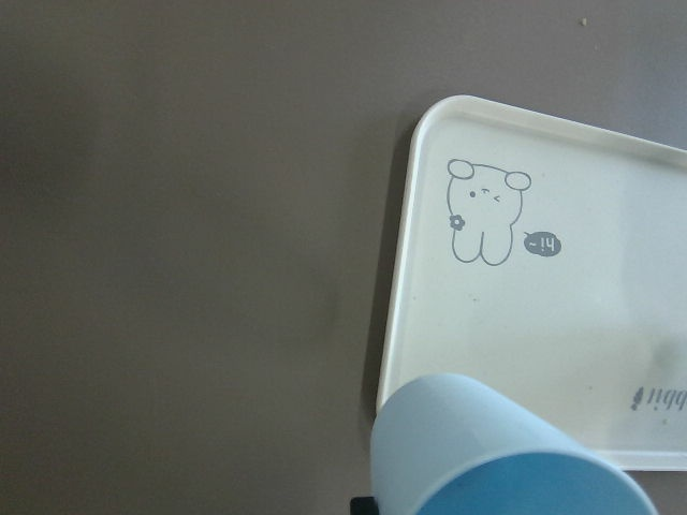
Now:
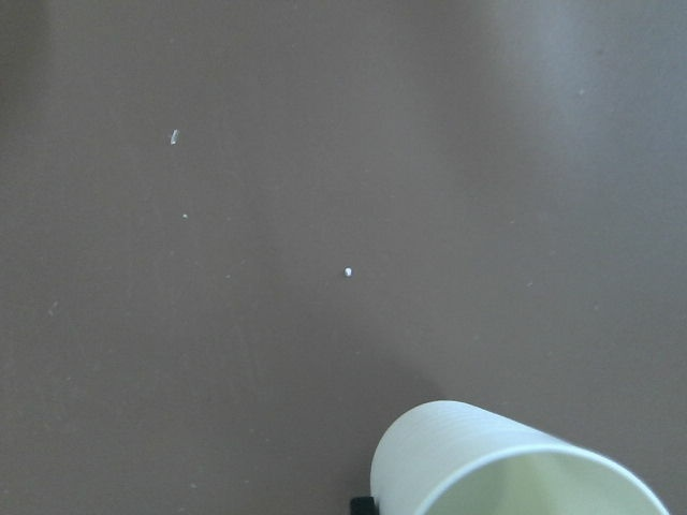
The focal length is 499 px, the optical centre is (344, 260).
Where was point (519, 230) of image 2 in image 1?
out of view
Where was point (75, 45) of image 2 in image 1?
out of view
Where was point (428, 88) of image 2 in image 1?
out of view
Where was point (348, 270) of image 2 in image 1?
out of view
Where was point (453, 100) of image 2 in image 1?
out of view
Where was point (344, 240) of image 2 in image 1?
out of view
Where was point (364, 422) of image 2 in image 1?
out of view
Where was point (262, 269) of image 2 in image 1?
out of view
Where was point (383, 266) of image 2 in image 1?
out of view
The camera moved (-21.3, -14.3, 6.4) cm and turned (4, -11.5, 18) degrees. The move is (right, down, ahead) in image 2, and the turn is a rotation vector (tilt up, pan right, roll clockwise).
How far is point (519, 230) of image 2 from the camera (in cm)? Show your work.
In image 1: out of view, so can't triangulate
Depth by eye ≈ 23.3 cm
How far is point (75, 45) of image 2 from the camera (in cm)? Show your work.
In image 1: out of view, so can't triangulate
Depth by eye ≈ 23.3 cm
